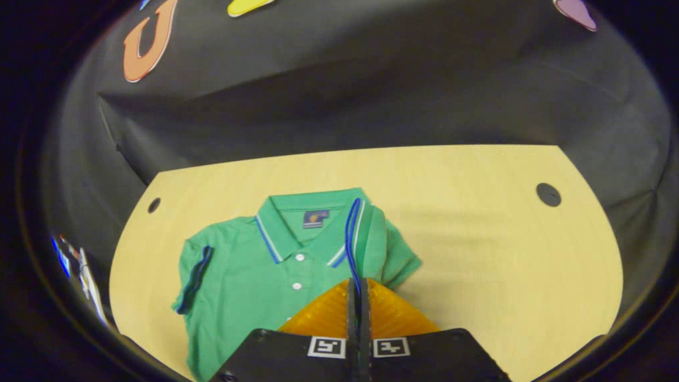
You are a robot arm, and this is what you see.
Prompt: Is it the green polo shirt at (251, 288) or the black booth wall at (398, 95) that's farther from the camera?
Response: The black booth wall, I'd say.

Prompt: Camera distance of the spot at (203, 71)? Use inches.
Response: 11.6 inches from the camera.

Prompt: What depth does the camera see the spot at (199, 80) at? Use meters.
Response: Around 0.311 meters.

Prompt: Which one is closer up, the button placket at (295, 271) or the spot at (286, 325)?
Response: Looks like the spot at (286, 325).

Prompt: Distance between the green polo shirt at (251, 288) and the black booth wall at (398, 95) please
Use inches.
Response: About 14.9 inches, straight-line.

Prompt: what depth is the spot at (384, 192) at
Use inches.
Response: Close to 11.5 inches.

